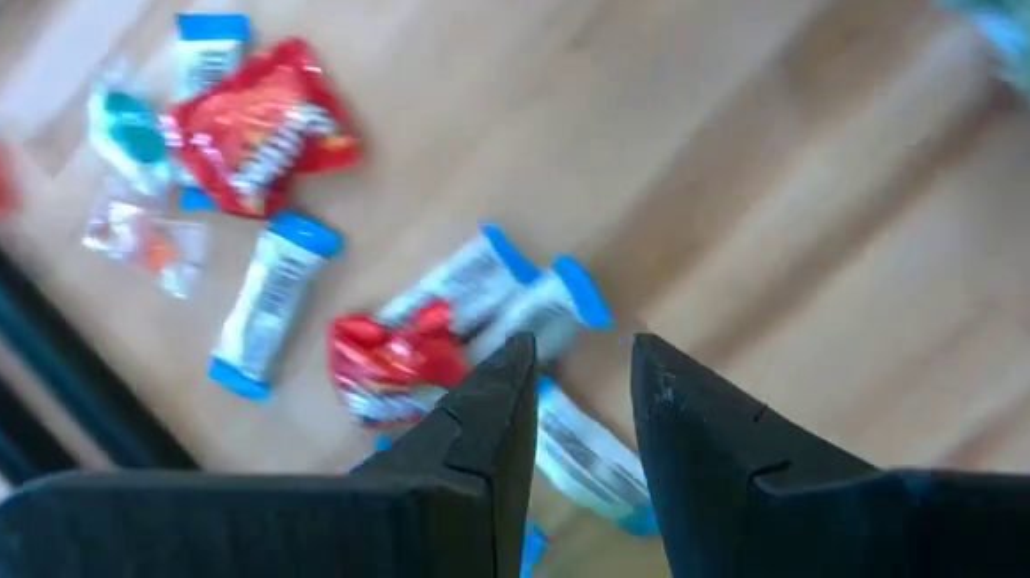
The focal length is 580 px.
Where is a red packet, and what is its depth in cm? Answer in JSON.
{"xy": [263, 128], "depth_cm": 27.1}
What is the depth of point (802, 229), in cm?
25.3
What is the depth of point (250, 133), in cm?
27.2
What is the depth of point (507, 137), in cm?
26.9
